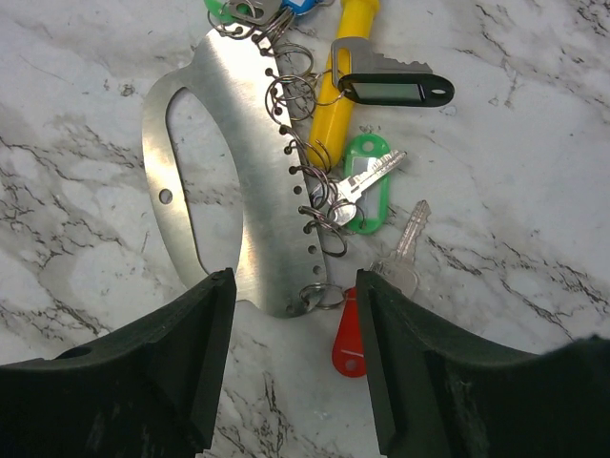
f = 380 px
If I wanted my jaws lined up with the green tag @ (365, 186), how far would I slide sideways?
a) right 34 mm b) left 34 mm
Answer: a
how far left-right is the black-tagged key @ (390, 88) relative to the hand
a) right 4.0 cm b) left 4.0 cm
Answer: a
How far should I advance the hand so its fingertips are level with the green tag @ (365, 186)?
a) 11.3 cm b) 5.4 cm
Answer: b
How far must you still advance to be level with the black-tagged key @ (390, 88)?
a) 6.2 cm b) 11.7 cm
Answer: a
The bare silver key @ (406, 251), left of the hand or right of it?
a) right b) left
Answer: a
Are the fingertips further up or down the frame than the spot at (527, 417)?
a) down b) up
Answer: b
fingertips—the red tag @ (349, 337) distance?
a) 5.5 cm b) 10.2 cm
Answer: a
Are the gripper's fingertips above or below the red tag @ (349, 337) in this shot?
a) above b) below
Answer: a
